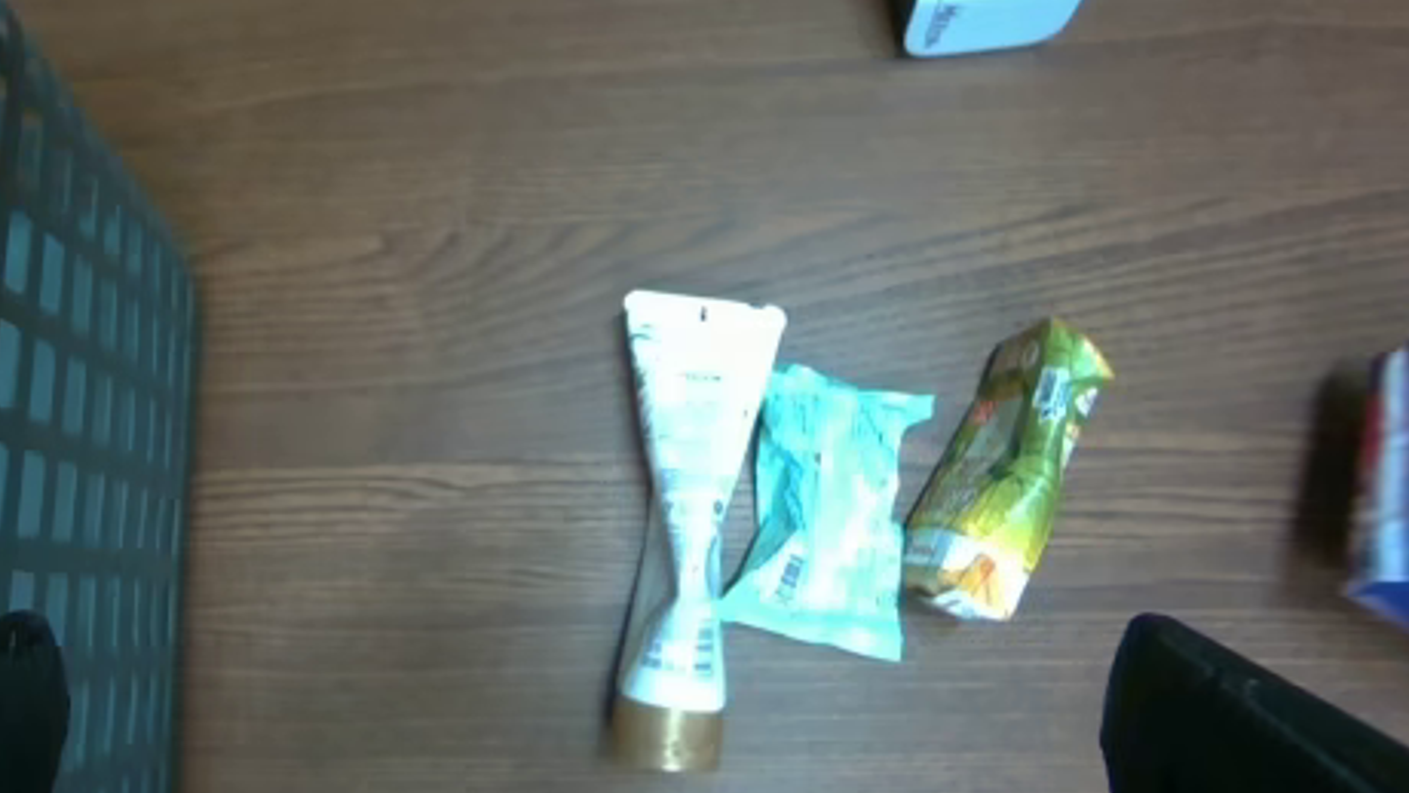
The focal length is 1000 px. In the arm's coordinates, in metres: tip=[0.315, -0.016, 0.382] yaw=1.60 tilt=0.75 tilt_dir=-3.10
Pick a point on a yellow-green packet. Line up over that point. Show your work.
Yellow-green packet: at (987, 503)
Where the gripper would land: (577, 634)
Offset right in the picture ≈ 0.176 m
Offset up in the picture ≈ 0.054 m
Picture right, in the arm's axes = (cos(yaw), sin(yaw)) = (cos(1.60), sin(1.60)) = (-0.029, 1.000)
Picture up, in the arm's axes = (-sin(yaw), cos(yaw)) = (-1.000, -0.029)
Move = offset right × picture right + offset up × picture up = 0.176 × (-0.029, 1.000) + 0.054 × (-1.000, -0.029) = (-0.059, 0.174) m
Goal = tip + move = (0.315, -0.016) + (-0.059, 0.174) = (0.256, 0.158) m
Distance to move = √((-0.059)² + 0.174²) = 0.184 m
Lined up to begin with (within 0.02 m)? 0.184 ≥ 0.02, so no
